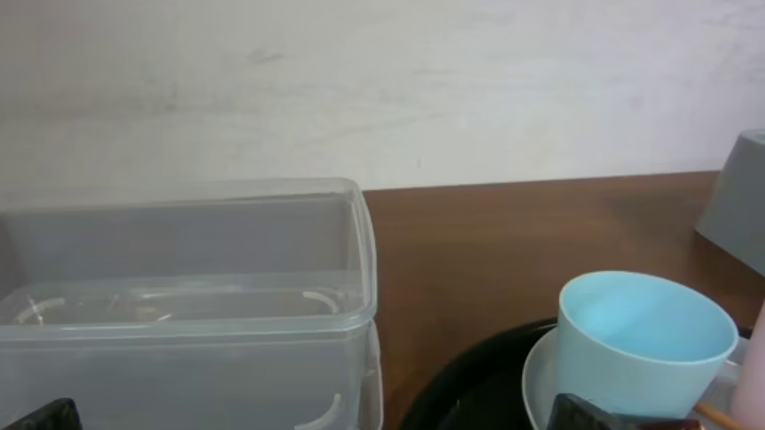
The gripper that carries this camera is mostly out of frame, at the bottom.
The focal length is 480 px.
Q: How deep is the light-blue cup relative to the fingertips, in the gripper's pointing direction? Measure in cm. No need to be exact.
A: about 14 cm
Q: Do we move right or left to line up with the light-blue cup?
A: right
